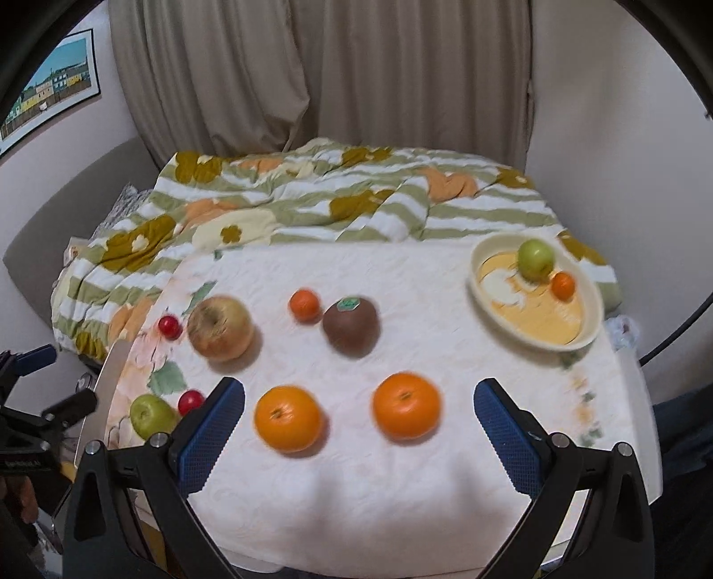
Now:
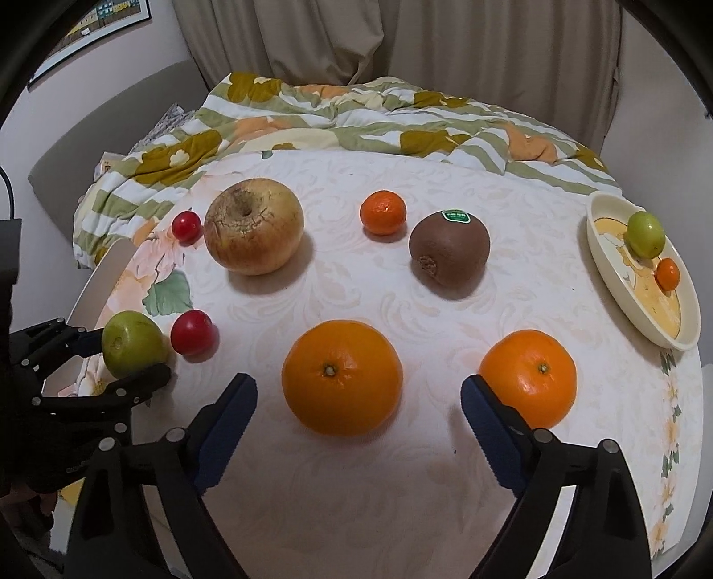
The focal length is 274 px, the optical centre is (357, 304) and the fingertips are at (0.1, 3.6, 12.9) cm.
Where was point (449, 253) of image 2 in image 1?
[345, 332]
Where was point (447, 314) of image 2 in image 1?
[354, 369]
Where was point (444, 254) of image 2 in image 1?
[341, 333]
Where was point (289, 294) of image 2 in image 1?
[251, 371]
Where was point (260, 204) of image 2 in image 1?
[222, 316]
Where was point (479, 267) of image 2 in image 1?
[373, 333]
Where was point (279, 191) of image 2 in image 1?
[233, 304]
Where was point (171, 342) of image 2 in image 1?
[180, 413]
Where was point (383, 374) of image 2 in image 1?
[307, 413]
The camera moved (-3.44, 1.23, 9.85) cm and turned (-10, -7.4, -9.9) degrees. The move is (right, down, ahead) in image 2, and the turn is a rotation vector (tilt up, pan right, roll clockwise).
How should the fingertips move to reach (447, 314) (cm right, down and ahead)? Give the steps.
Same point in image 1: (354, 369)
Lens distortion: small
Without the rotation = (354, 369) rotated by (10, 7.4, 9.9) degrees = (382, 322)
Shift in x = 382 - 447 = -65 px
Pixels from centre = 382 - 357 = 25 px
Depth = (focal length × move right - pixels from centre × move ahead) / shift = (274 × (-3.44) - 25 × 9.85) / (-65) = (-942.56 - 246.25) / (-65) = -1188.81 / (-65) = 18.3 cm
Right of the camera ≈ 6.3 cm
Down from the camera ≈ 0.7 cm
Offset = (right, down, depth) - fingertips = (6.3, 0.7, 18.3) - (0.1, 3.6, 12.9) = (6.2, -2.9, 5.4) cm
Between the fingers? no
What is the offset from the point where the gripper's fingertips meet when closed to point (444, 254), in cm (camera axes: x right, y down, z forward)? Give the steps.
Same point in image 1: (341, 333)
Lens distortion: small
Without the rotation = (341, 333) rotated by (10, 7.4, 9.9) degrees = (376, 285)
Shift in x = 376 - 444 = -68 px
Pixels from centre = 376 - 357 = 19 px
Depth = (focal length × move right - pixels from centre × move ahead) / shift = (274 × (-3.44) - 19 × 9.85) / (-68) = (-942.56 - 187.15) / (-68) = -1129.71 / (-68) = 16.6 cm
Right of the camera ≈ 5.5 cm
Down from the camera ≈ -3.2 cm
Offset = (right, down, depth) - fingertips = (5.5, -3.2, 16.6) - (0.1, 3.6, 12.9) = (5.4, -6.8, 3.7) cm
Between the fingers? no
